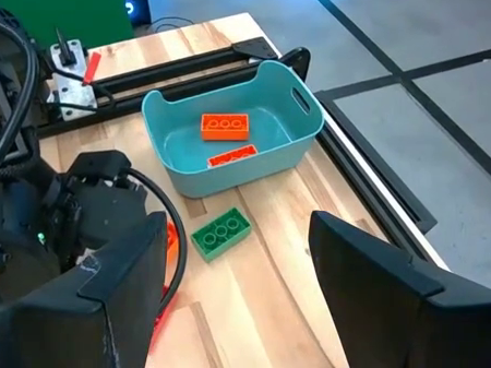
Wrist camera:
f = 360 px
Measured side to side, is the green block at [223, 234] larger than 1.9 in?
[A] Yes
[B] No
[B]
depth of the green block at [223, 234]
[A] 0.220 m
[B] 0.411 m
[B]
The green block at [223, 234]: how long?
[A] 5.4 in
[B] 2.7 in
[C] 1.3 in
[B]
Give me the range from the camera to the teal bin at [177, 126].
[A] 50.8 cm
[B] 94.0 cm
[A]
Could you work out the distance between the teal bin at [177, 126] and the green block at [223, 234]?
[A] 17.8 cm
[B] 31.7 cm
[A]
